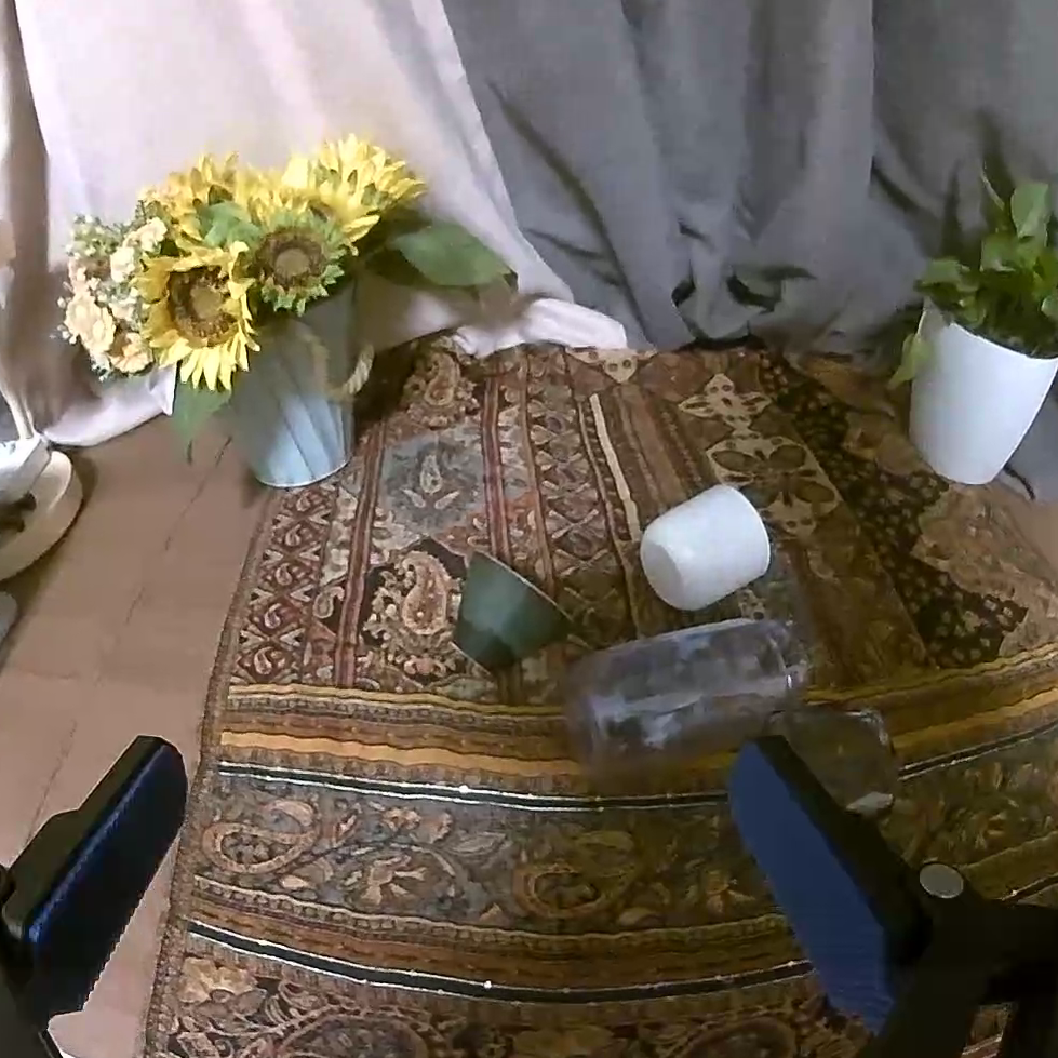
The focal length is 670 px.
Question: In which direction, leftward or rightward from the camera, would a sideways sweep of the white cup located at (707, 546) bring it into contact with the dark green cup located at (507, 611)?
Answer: leftward

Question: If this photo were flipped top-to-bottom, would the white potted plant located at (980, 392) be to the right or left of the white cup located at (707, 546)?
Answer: right

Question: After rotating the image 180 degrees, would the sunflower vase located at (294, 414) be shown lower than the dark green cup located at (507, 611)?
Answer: yes

